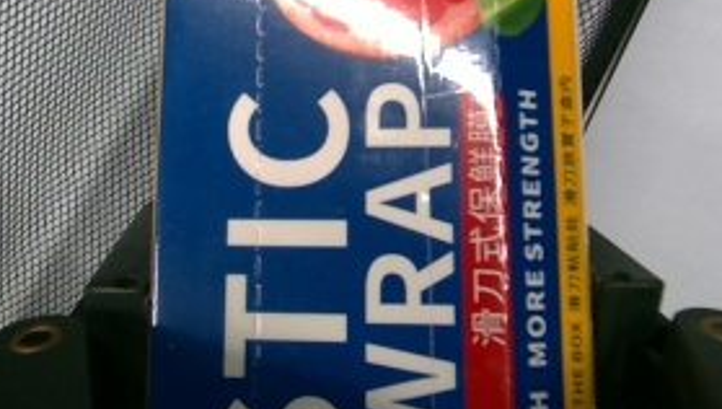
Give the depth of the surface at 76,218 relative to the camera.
24.1 centimeters

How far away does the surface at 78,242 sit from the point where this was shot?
24.0 centimeters

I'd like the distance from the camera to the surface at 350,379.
7.0 centimeters

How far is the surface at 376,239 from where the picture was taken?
7.1 centimeters

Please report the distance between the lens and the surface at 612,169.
23.1 centimeters

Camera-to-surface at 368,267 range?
7.1 centimeters

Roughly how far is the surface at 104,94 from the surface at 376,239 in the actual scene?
22.0 centimeters

